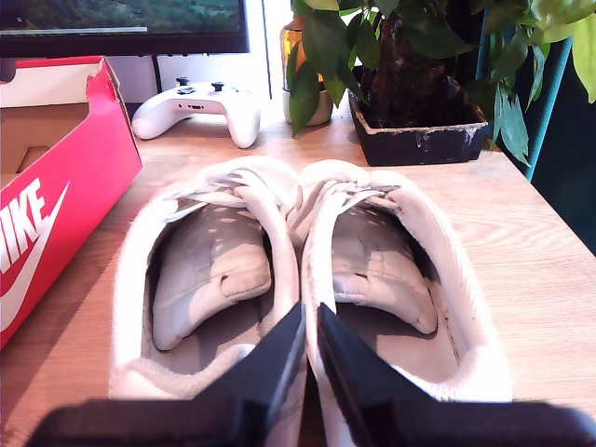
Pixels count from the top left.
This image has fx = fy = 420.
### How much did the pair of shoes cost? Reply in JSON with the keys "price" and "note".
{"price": null, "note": "The price can't be told from the photo."}

### I'd like to know which is nearer the camera: the white game controller at (x=197, y=104) or the red shoebox at (x=56, y=199).
Going with the red shoebox.

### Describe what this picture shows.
A pair of pale shoes sits on a wooden table in front of the gripper, with a red box, a game controller, a bottle and a leafy plant around them and part of a screen behind.

### Where along the depth axis is pixel (x=101, y=102), counting from the camera? A rough figure will do.
Depth: 0.33m.

### The white game controller at (x=197, y=104) from the red shoebox at (x=56, y=199), distance? A rough figure will do.
It's about 0.24m.

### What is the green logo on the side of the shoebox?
The logo is white, and it's Nike.

